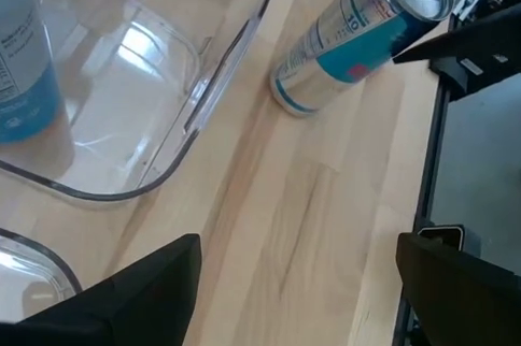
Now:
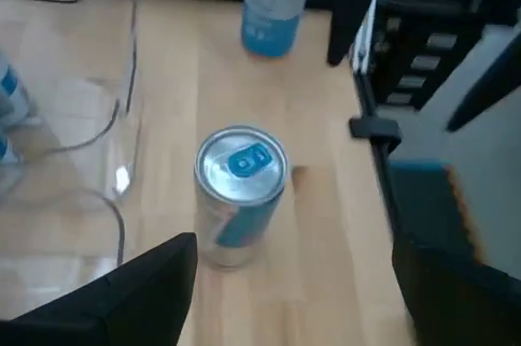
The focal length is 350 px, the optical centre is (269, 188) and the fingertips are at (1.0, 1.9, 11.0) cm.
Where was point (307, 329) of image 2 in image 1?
[331, 197]
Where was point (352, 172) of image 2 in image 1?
[416, 92]
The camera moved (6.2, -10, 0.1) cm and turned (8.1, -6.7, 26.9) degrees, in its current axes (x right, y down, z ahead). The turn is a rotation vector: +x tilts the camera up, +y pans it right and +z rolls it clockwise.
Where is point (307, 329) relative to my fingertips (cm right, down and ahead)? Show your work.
Match in image 1: (331, 197)
Lens distortion: small
With the camera's turn undone = (331, 197) rotated by (-8.1, 6.7, -26.9) degrees = (382, 206)
Shift in y = 206 - 329 = -123 px
Pixels from centre = 206 - 188 = 18 px
Depth = (focal length * move down - pixels from centre * move ahead) / shift = (350 * (-10) - 18 * 0.1) / (-123) = (-3500 - 1.8) / (-123) = -3501.8 / (-123) = 28.5 cm
Right of the camera = (x - centre x) * depth / focal length = (307 - 269) * 28.5 / 350 = 3.1 cm
Down from the camera = (y - centre y) * depth / focal length = (329 - 188) * 28.5 / 350 = 11.5 cm
From the fingertips = (right, down, depth) - fingertips = (3.1, 11.5, 28.5) - (1.0, 1.9, 11.0) = (2.1, 9.6, 17.5) cm
If I closed now, would that point be between the fingertips? no
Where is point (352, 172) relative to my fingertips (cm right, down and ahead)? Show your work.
Match in image 1: (416, 92)
Lens distortion: small
With the camera's turn undone = (416, 92) rotated by (-8.1, 6.7, -26.9) degrees = (408, 73)
Shift in y = 73 - 172 = -99 px
Pixels from centre = 73 - 188 = -115 px
Depth = (focal length * move down - pixels from centre * move ahead) / shift = (350 * (-10) - (-115) * 0.1) / (-99) = (-3500 - (-11.5)) / (-99) = -3488.5 / (-99) = 35.2 cm
Right of the camera = (x - centre x) * depth / focal length = (352 - 269) * 35.2 / 350 = 8.3 cm
Down from the camera = (y - centre y) * depth / focal length = (172 - 188) * 35.2 / 350 = -1.6 cm
From the fingertips = (right, down, depth) - fingertips = (8.3, -1.6, 35.2) - (1.0, 1.9, 11.0) = (7.3, -3.5, 24.2) cm
If I closed now, would that point be between the fingertips? no
